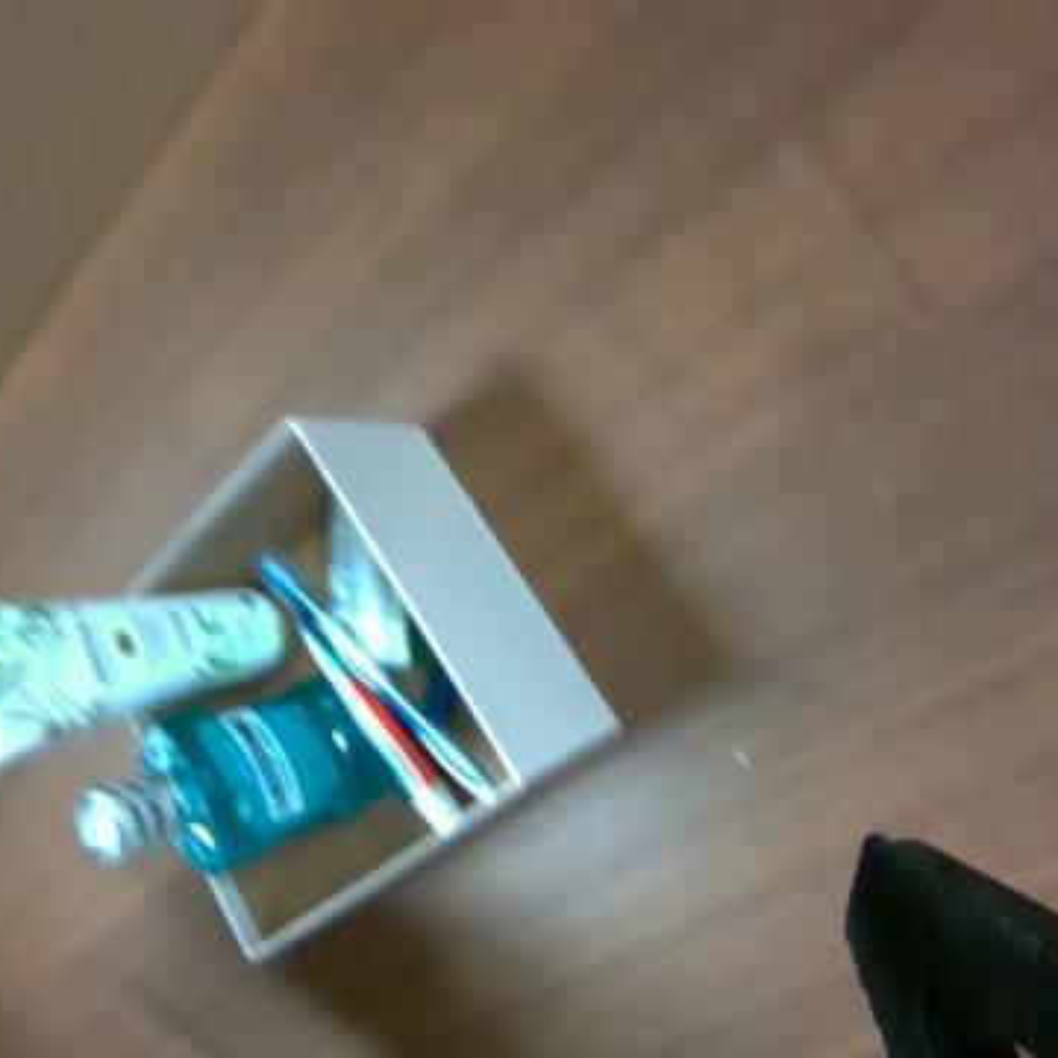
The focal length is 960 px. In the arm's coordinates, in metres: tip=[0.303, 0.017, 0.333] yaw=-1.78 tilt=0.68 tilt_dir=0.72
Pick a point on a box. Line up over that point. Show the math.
Box: at (371, 468)
Going straight down, the gripper lands at: (881, 583)
Offset right in the picture: about -0.205 m
Offset up in the picture: about 0.046 m
Picture right, in the arm's axes = (cos(yaw), sin(yaw)) = (cos(-1.78), sin(-1.78)) = (-0.208, -0.978)
Picture up, in the arm's axes = (-sin(yaw), cos(yaw)) = (0.978, -0.208)
Move = offset right * picture right + offset up * picture up = -0.205 * (-0.208, -0.978) + 0.046 * (0.978, -0.208) = (0.088, 0.191) m
Goal = tip + move = (0.303, 0.017) + (0.088, 0.191) = (0.391, 0.208) m
Length of the move = sqrt(0.088^2 + 0.191^2) = 0.210 m
Lined up before moving (within 0.02 m)? 0.210 >= 0.02, so no
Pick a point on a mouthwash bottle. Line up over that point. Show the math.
Mouthwash bottle: at (265, 768)
Going straight down, the gripper lands at: (881, 583)
Offset right in the picture: about -0.253 m
Offset up in the picture: about -0.096 m
Picture right, in the arm's axes = (cos(yaw), sin(yaw)) = (cos(-1.78), sin(-1.78)) = (-0.208, -0.978)
Picture up, in the arm's axes = (-sin(yaw), cos(yaw)) = (0.978, -0.208)
Move = offset right * picture right + offset up * picture up = -0.253 * (-0.208, -0.978) + (-0.096) * (0.978, -0.208) = (-0.041, 0.267) m
Goal = tip + move = (0.303, 0.017) + (-0.041, 0.267) = (0.262, 0.284) m
Length of the move = sqrt((-0.041)^2 + 0.267^2) = 0.270 m
Lined up before moving (within 0.02 m)? 0.270 >= 0.02, so no
